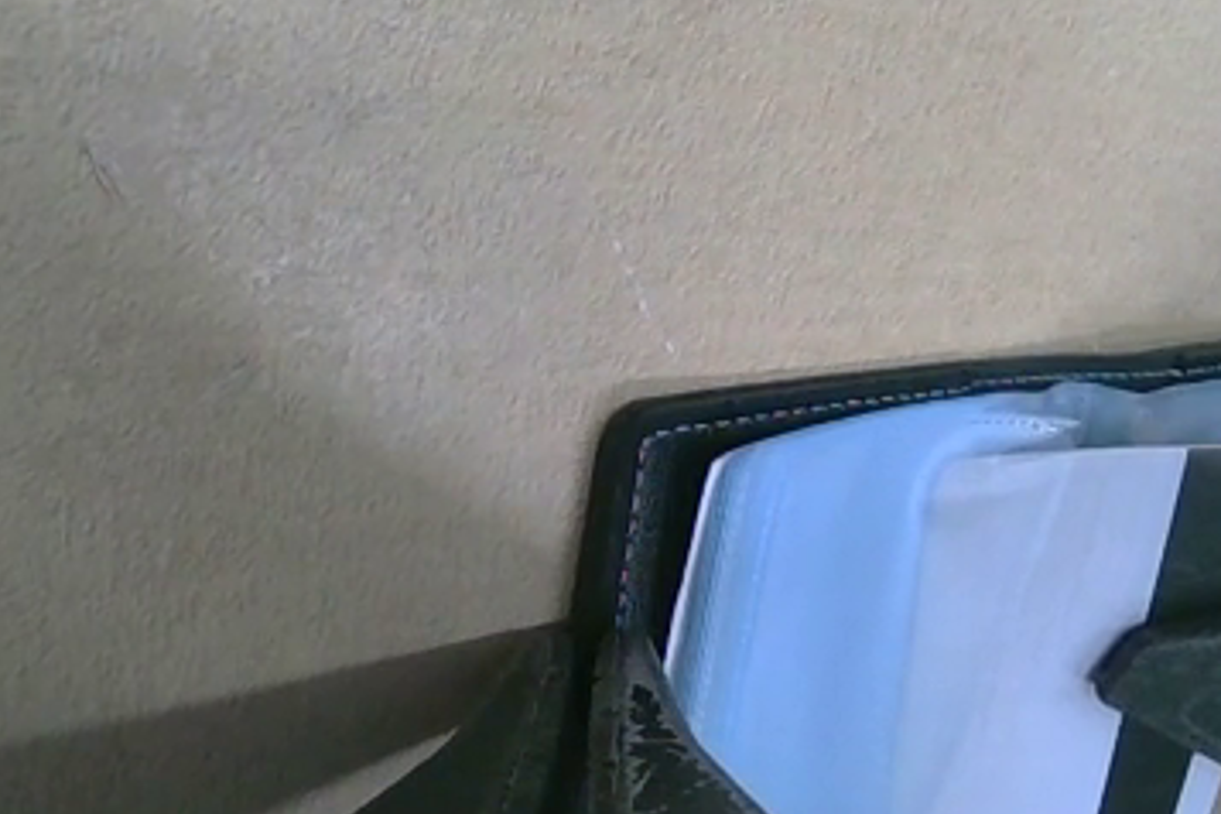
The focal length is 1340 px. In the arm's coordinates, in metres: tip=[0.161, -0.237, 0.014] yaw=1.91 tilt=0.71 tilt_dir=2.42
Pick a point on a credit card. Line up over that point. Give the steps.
Credit card: at (1020, 596)
Where the gripper would land: (564, 639)
Error right in the image: about 0.067 m
Error up in the image: about -0.015 m (as if seen from straight overhead; perspective puts the point's pixel above the landing spot)
Image right, in the arm's axes = (cos(yaw), sin(yaw)) = (cos(1.91), sin(1.91)) = (-0.333, 0.943)
Image up, in the arm's axes = (-sin(yaw), cos(yaw)) = (-0.943, -0.333)
Move = error right * image right + error up * image up = 0.067 * (-0.333, 0.943) + (-0.015) * (-0.943, -0.333) = (-0.008, 0.068) m
Target = tip + move = (0.161, -0.237) + (-0.008, 0.068) = (0.153, -0.169) m
Length of the move = sqrt((-0.008)^2 + 0.068^2) = 0.068 m
Lined up to begin with (within 0.02 m)? 0.068 >= 0.02, so no
